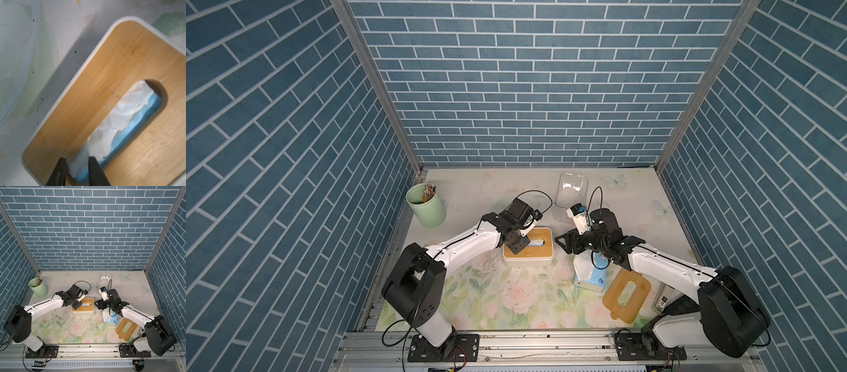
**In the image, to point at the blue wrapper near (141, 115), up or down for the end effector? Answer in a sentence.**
It has to go up to point at the blue wrapper near (141, 115).

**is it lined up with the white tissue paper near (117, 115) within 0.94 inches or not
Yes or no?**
No

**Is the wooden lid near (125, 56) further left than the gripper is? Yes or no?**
No

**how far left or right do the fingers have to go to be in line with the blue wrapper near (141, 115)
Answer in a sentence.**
It's 2.2 inches right.

